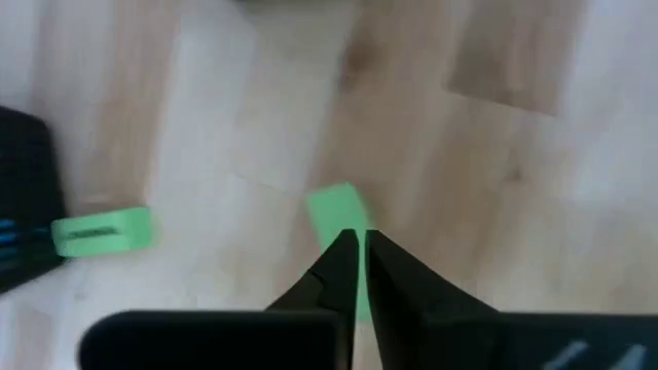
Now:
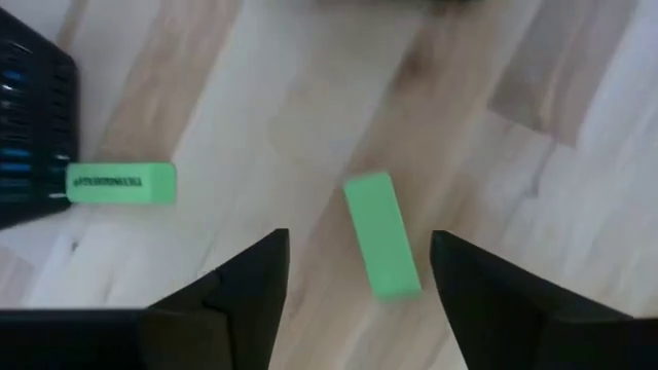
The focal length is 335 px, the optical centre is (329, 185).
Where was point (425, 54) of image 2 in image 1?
[367, 44]
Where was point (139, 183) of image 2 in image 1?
[117, 231]
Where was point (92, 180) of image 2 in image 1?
[77, 233]
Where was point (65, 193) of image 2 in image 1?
[55, 251]
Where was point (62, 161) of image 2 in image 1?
[46, 222]
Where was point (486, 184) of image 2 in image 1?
[460, 177]
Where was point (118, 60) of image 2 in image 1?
[82, 113]
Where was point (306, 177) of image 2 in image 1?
[269, 200]
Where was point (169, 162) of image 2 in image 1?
[142, 206]
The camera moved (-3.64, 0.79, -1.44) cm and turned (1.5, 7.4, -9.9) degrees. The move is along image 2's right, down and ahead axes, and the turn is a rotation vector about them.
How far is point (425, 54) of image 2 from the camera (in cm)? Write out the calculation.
Match in image 1: (367, 44)
Lens distortion: small
With the camera's turn undone = (367, 44) rotated by (-1.5, -7.4, 9.9) degrees = (346, 60)
Shift in x = 346 - 425 = -79 px
Pixels from centre = 346 - 329 = 17 px
Depth = (focal length * move right - pixels from centre * move ahead) / shift = (335 * (-3.64) - 17 * (-1.44)) / (-79) = (-1219.4 - (-24.48)) / (-79) = -1194.92 / (-79) = 15.1 cm
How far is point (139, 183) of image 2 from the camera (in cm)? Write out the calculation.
Match in image 1: (117, 231)
Lens distortion: small
With the camera's turn undone = (117, 231) rotated by (-1.5, -7.4, 9.9) degrees = (44, 200)
Shift in x = 44 - 139 = -95 px
Pixels from centre = 44 - 329 = -285 px
Depth = (focal length * move right - pixels from centre * move ahead) / shift = (335 * (-3.64) - (-285) * (-1.44)) / (-95) = (-1219.4 - 410.4) / (-95) = -1629.8 / (-95) = 17.2 cm
